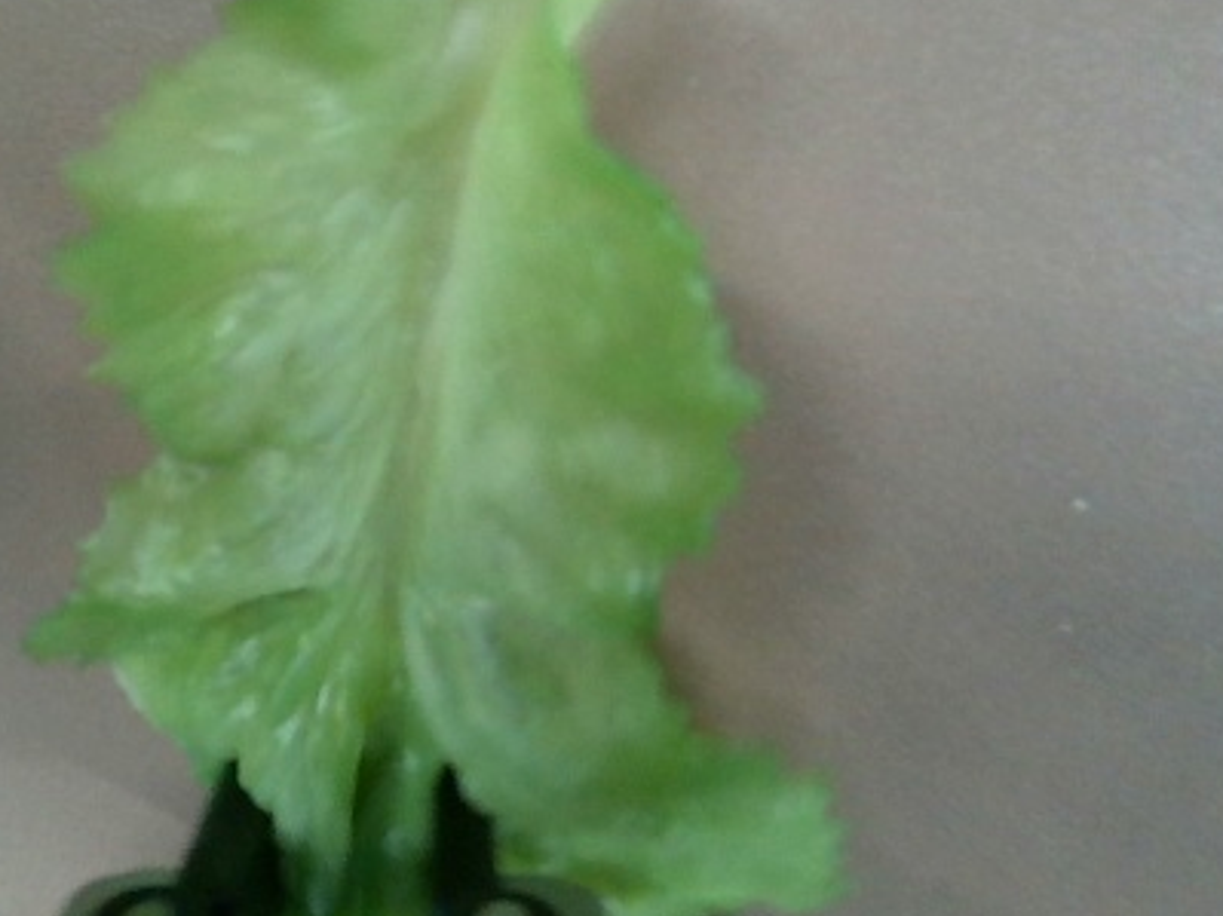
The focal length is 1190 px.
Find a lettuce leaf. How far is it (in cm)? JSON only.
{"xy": [415, 335], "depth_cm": 12.2}
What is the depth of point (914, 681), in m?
0.144
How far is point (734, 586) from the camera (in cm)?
14.5
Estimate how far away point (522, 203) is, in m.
0.121
